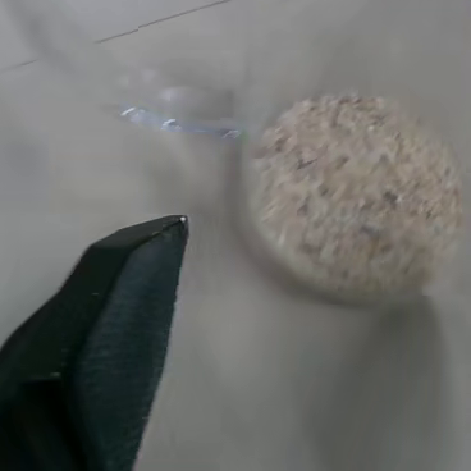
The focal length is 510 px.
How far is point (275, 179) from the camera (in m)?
0.131
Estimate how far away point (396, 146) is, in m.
0.142
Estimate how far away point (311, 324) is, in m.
0.112
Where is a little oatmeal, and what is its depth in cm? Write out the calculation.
Pixel: (356, 195)
Endpoints: (270, 126), (436, 267)
Span in pixels = √((436 − 270)² + (267 − 126)²) = 218 px
Actual span ≈ 5.8 cm
Distance = focal length × actual span ÷ span in pixels = 510 × 5.8 ÷ 218 = 13.6 cm
